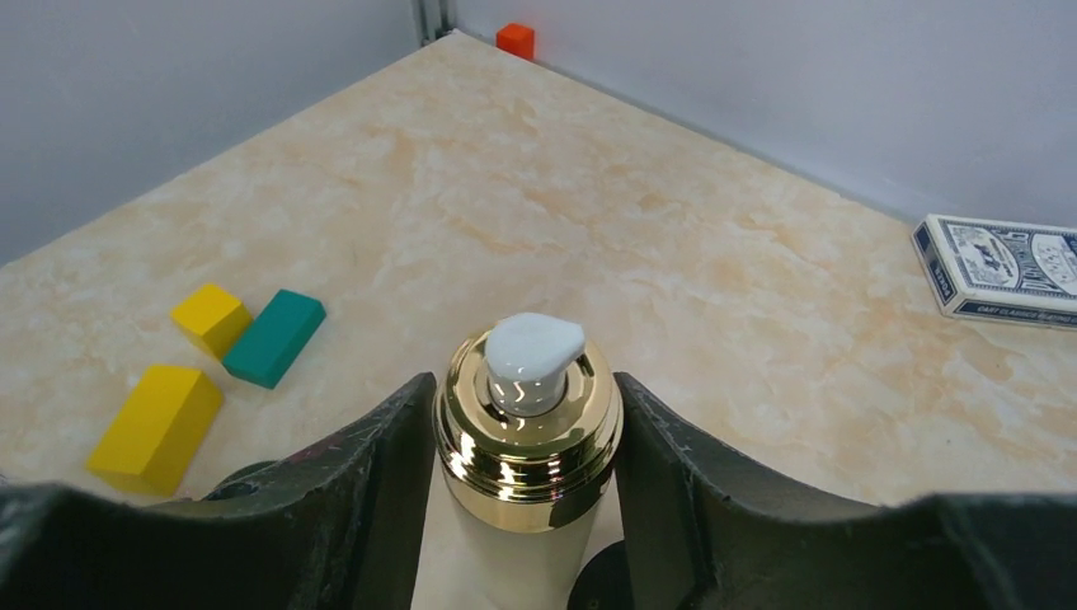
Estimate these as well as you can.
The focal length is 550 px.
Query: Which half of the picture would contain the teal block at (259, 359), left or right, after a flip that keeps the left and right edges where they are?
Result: left
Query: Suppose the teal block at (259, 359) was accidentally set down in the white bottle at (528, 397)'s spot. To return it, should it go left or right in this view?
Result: left
